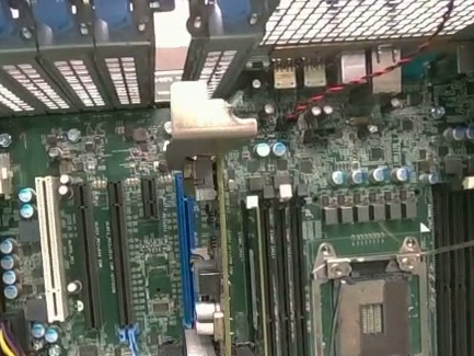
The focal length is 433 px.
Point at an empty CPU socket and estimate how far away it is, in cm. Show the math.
Pixel: (373, 316)
Edge pixels: (339, 322), (408, 320)
Apparent span = √((408 − 339)² + (322 − 320)²) = 69 px
Actual span ≈ 4.6 cm
Distance = focal length × actual span / apparent span = 433 × 4.6 / 69 = 28.9 cm
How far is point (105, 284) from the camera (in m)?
0.266
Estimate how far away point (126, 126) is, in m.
0.260
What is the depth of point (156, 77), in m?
0.200
